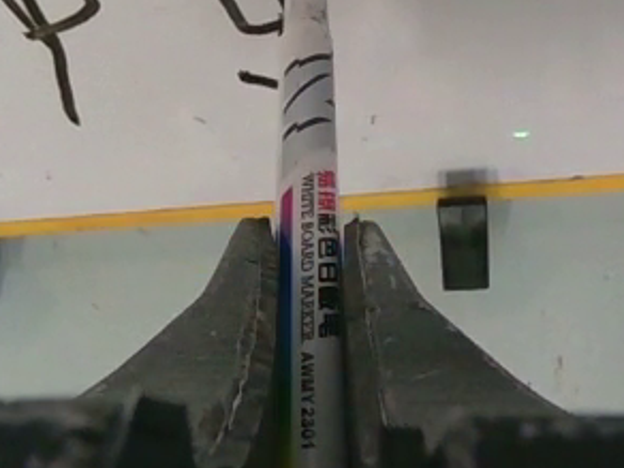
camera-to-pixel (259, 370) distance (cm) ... 8.7
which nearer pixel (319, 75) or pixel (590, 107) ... pixel (319, 75)
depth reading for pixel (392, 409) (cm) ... 7.6
